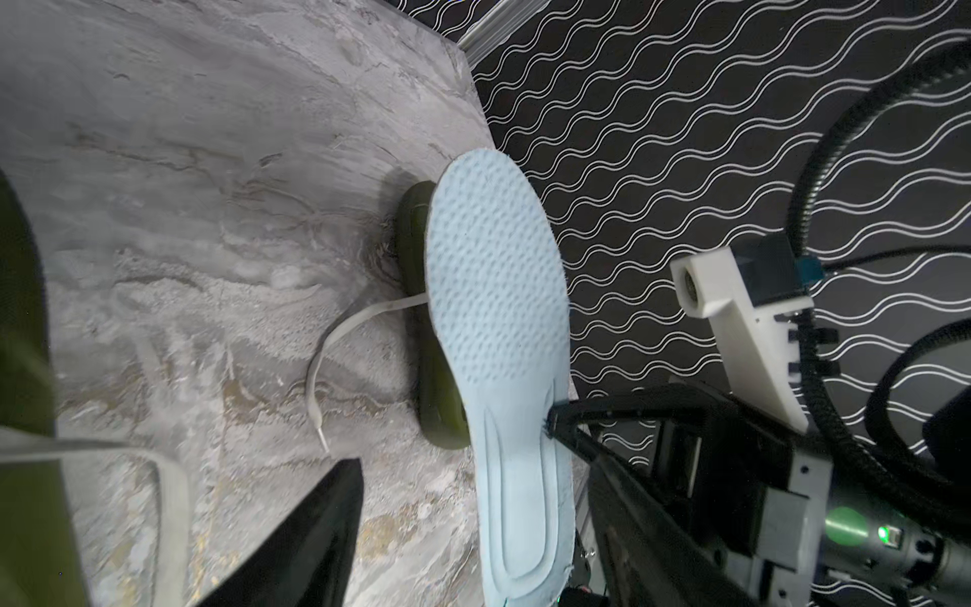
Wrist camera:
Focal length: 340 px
| fingertip closer (the green shoe @ column 443, row 422 or the insole @ column 493, row 268) | insole |
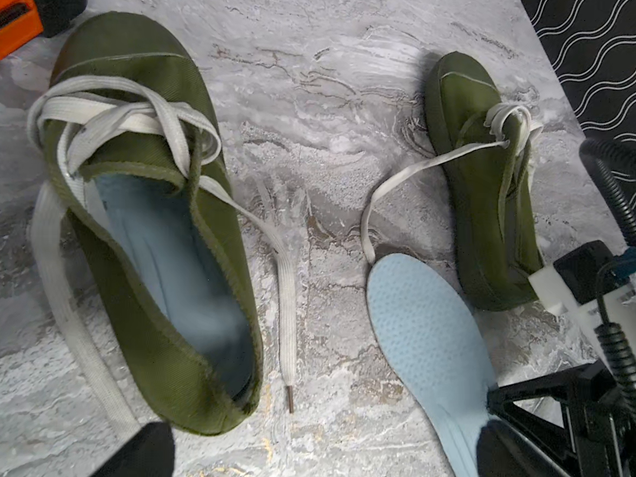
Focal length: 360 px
| fingertip closer (the insole @ column 428, row 333 or the green shoe @ column 125, row 136) | green shoe |
